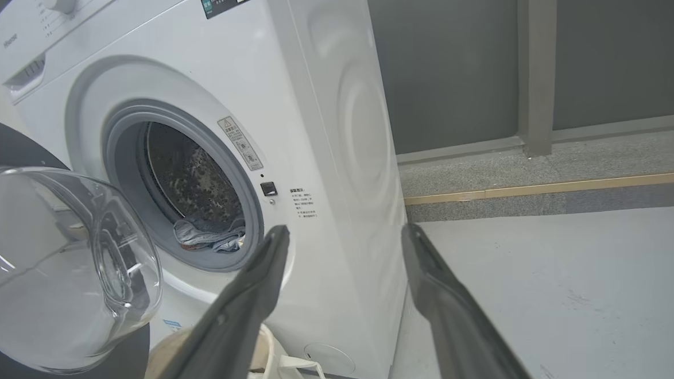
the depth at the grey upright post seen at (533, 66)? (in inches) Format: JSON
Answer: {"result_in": 34.6}
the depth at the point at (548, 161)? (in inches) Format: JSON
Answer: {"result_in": 38.3}
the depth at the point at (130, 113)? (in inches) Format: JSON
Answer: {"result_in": 18.0}
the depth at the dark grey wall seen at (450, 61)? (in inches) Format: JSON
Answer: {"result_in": 40.4}
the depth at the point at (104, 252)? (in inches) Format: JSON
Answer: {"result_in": 16.2}
